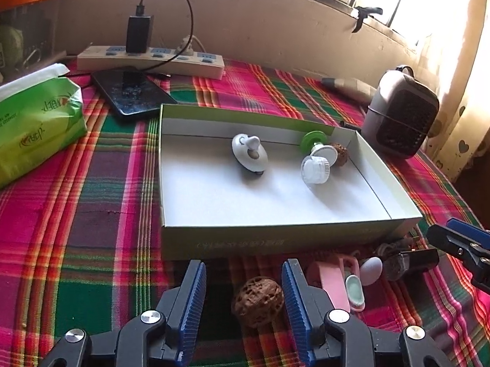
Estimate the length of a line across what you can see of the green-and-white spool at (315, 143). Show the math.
True size ≈ 4.3 cm
Endpoints: (302, 137), (338, 154)
Size in the image = √((338 - 302)² + (154 - 137)²) = 40 px
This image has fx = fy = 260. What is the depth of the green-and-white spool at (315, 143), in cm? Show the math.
Distance = focal length × true size / size in the image = 260 × 4.3 / 40 = 27.9 cm
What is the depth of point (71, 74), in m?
0.314
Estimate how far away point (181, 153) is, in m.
0.236
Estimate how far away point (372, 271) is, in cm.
17.5
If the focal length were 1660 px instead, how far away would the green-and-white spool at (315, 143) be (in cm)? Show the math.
Distance = focal length × true size / size in the image = 1660 × 4.3 / 40 = 178.4 cm
